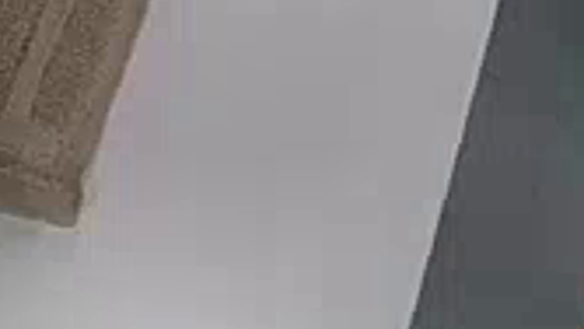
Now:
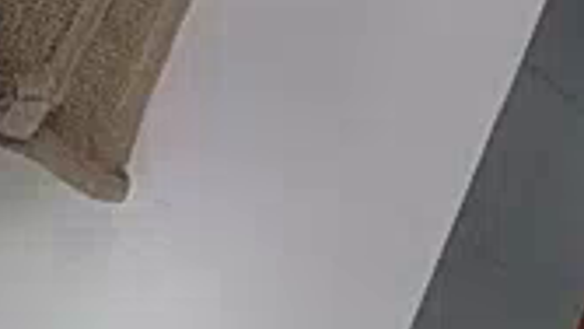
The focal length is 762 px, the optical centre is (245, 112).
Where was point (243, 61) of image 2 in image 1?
[205, 63]
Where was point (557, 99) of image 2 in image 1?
[535, 117]
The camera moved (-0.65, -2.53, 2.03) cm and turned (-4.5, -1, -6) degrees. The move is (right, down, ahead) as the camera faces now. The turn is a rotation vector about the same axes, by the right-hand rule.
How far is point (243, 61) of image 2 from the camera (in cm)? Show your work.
Match in image 1: (205, 63)
Lens distortion: small
Without the rotation = (205, 63) rotated by (4.5, 1, 6) degrees = (227, -1)
Parallax in y = -1 − 61 = -62 px
Pixels from centre = -1 − 112 = -113 px
Depth = (focal length × move down − pixels from centre × move ahead) ÷ parallax = (762 × (-2.53) − (-113) × 2.03) ÷ (-62) = (-1927.86 − (-229.39)) ÷ (-62) = -1698.47 ÷ (-62) = 27.4 cm
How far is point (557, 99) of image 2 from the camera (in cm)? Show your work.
Match in image 1: (535, 117)
Lens distortion: small
Without the rotation = (535, 117) rotated by (4.5, 1, 6) degrees = (552, 88)
Parallax in y = 88 − 99 = -11 px
Pixels from centre = 88 − 112 = -24 px
Depth = (focal length × move down − pixels from centre × move ahead) ÷ parallax = (762 × (-2.53) − (-24) × 2.03) ÷ (-11) = (-1927.86 − (-48.72)) ÷ (-11) = -1879.14 ÷ (-11) = 170.8 cm
